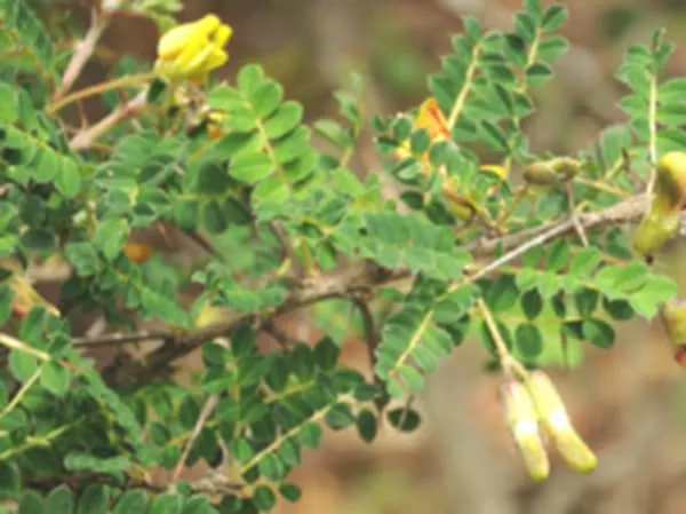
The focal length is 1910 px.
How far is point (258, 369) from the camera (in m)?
0.48
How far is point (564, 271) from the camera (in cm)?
46.7
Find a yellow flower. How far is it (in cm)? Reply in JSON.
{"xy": [193, 49], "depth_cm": 48.8}
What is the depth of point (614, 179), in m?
0.48
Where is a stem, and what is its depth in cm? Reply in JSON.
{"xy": [653, 136], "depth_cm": 47.8}
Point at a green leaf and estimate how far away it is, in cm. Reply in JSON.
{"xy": [96, 463], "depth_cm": 44.5}
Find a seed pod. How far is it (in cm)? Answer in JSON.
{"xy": [525, 429], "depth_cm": 45.6}
